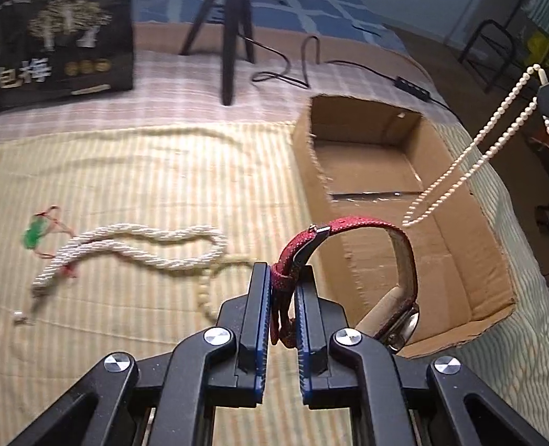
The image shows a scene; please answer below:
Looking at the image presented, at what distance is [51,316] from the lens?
0.672 feet

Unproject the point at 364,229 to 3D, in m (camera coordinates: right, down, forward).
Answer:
(0.089, 0.007, 0.315)

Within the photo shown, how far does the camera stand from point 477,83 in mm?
1507

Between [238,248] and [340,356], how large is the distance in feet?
0.674

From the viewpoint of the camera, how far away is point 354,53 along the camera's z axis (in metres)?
0.532

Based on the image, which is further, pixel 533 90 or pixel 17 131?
pixel 533 90

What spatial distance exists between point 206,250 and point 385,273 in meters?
0.166

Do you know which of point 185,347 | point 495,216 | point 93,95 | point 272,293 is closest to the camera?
point 185,347

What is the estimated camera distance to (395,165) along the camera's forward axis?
37.2 centimetres

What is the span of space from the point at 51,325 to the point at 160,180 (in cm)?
16.8

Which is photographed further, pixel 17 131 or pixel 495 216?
pixel 495 216

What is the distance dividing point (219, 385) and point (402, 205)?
0.319 metres

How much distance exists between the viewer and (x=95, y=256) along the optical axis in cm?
24.1

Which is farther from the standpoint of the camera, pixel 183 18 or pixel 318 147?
pixel 183 18

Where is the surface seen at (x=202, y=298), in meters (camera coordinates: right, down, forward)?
(-0.056, 0.059, 0.244)

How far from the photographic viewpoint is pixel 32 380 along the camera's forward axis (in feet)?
0.571

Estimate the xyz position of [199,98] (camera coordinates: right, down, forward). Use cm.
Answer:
(-9.2, -15.0, 36.7)

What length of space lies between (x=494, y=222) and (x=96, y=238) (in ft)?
1.548

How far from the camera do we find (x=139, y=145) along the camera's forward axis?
0.306 meters

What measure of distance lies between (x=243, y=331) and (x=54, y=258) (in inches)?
8.67

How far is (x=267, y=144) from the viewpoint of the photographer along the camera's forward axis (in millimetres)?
348

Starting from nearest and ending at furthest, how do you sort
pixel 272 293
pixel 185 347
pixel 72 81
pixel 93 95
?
pixel 185 347
pixel 272 293
pixel 72 81
pixel 93 95

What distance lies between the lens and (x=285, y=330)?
0.121 m
